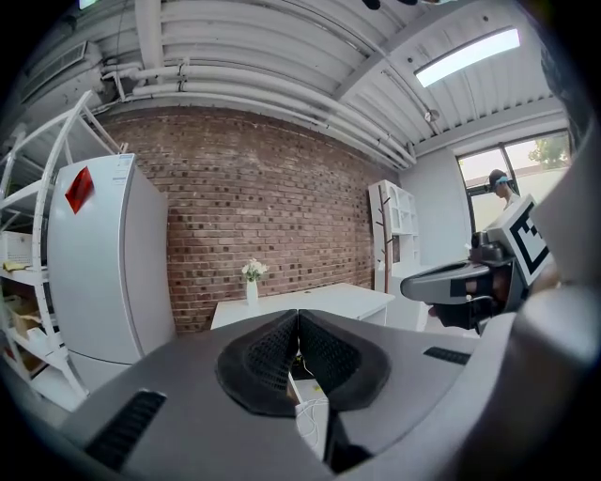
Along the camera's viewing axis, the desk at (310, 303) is 92 centimeters out.
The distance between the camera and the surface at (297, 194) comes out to 126 centimeters.
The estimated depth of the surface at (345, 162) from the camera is 160 centimeters.
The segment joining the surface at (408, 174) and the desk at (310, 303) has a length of 284 centimeters.
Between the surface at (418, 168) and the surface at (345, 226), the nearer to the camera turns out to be the surface at (345, 226).
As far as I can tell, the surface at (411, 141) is 180 centimeters from the camera.
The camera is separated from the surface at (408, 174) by 210 centimeters.
